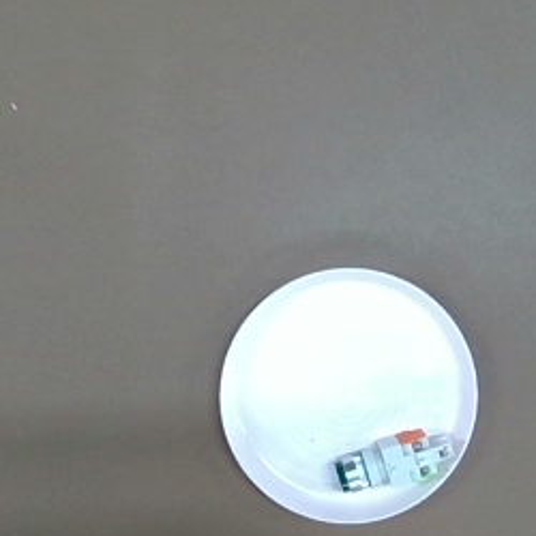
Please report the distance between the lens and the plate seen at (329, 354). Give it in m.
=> Around 0.608 metres.
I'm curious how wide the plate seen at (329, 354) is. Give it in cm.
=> Around 18.8 centimetres.
